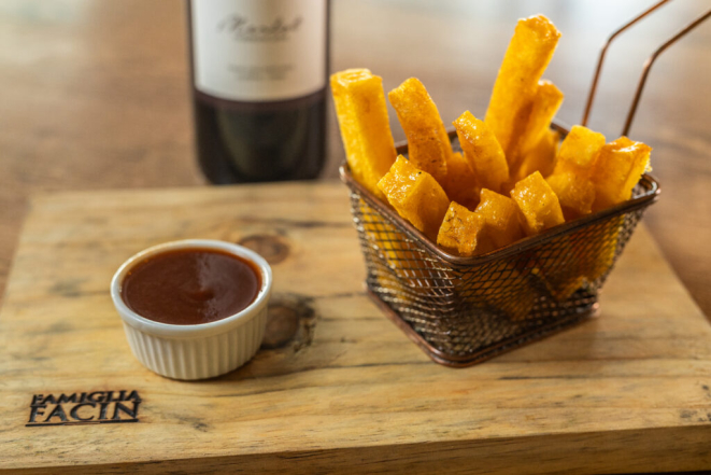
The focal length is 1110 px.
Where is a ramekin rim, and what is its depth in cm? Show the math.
Location: (197, 327)
Edges: (113, 302), (270, 280)
Span in pixels = sqrt((270 - 113)^2 + (302 - 280)^2) = 159 px
Physical span ≈ 7.0 cm
Depth = focal length * physical span / span in pixels = 1110 * 7.0 / 159 = 48.9 cm
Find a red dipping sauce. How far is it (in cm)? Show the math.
Location: (190, 285)
Edges: (122, 291), (260, 281)
Span in pixels = sqrt((260 - 122)^2 + (291 - 281)^2) = 138 px
Physical span ≈ 6.4 cm
Depth = focal length * physical span / span in pixels = 1110 * 6.4 / 138 = 51.5 cm
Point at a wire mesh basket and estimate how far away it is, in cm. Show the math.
Location: (491, 279)
Edges: (368, 285), (611, 268)
Span in pixels = sqrt((611 - 368)^2 + (285 - 268)^2) = 244 px
Physical span ≈ 11.2 cm
Depth = focal length * physical span / span in pixels = 1110 * 11.2 / 244 = 51.0 cm
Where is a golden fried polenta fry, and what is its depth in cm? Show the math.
Location: (520, 79)
Edges: (509, 164), (541, 15)
Span in pixels = sqrt((541 - 509)^2 + (164 - 15)^2) = 152 px
Physical span ≈ 6.6 cm
Depth = focal length * physical span / span in pixels = 1110 * 6.6 / 152 = 48.2 cm
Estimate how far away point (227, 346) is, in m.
0.492
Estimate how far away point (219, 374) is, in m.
0.501
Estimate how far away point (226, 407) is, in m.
0.483
